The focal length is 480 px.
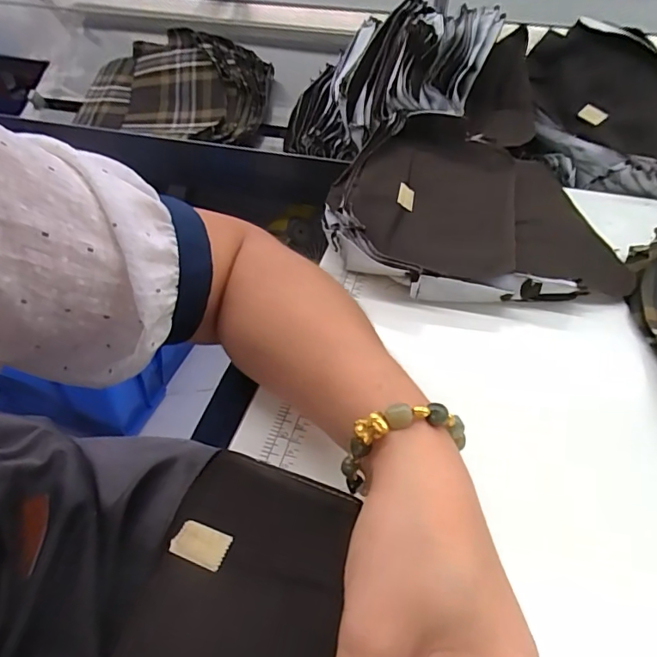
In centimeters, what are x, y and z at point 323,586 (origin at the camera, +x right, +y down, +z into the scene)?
(-0.2, 12.1, 22.1)

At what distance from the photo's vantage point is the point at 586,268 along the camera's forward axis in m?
0.427

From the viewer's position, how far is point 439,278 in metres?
0.385

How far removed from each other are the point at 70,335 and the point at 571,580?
13.58 inches

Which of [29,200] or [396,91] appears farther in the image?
[396,91]

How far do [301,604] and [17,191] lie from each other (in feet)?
0.777

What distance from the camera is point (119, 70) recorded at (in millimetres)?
838

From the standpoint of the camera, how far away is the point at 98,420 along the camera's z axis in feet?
2.266

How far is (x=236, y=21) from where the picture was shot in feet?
2.883

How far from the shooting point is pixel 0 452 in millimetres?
437

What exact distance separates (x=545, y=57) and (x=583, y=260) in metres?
0.365

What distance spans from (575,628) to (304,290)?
0.883 ft

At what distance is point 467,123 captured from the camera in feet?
1.777

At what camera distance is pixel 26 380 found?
0.673 metres

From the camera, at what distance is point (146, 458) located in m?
0.462

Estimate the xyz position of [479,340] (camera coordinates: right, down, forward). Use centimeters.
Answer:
(12.1, 1.0, 37.9)

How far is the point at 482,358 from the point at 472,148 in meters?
0.285

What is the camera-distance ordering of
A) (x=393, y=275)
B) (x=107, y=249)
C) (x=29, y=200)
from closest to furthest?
1. (x=29, y=200)
2. (x=107, y=249)
3. (x=393, y=275)

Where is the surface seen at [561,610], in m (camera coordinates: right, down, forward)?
(0.148, 0.180, 0.298)

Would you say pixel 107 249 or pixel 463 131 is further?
pixel 463 131

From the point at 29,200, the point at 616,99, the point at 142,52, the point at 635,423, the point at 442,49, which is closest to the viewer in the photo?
the point at 29,200

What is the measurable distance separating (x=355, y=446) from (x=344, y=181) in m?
0.365
